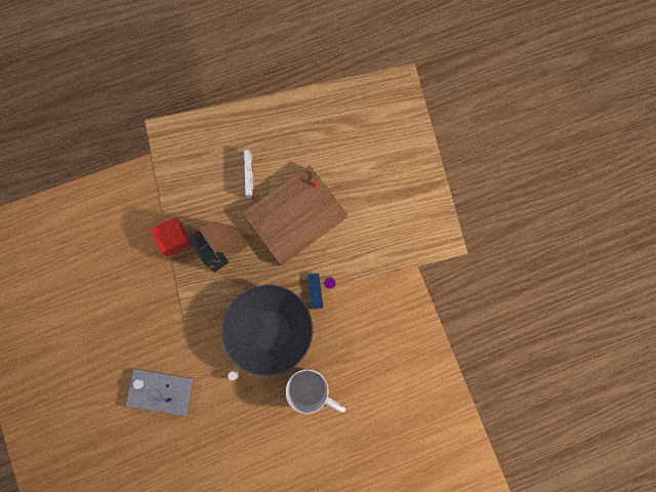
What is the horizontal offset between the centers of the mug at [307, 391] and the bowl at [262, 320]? Around 13.6 centimeters.
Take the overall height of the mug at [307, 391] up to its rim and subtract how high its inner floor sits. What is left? Around 8.7 centimeters.
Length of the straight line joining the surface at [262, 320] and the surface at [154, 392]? Around 25.0 centimeters.
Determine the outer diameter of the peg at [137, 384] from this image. Around 1.7 centimeters.
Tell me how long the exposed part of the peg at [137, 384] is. Around 1.0 centimeters.
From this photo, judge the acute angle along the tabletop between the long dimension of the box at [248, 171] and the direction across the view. Around 87°.
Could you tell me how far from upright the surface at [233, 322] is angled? Around 34°.
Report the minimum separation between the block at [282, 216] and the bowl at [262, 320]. Around 5.2 centimeters.
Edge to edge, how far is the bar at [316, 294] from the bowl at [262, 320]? Around 3.0 centimeters.
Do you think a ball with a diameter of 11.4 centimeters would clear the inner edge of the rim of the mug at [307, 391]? Nope.
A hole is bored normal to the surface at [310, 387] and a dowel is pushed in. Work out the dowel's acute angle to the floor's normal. Around 0°.
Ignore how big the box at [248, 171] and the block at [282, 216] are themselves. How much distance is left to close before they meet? Around 1.9 centimeters.
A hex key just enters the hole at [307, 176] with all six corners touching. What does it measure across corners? Around 2.2 centimeters.
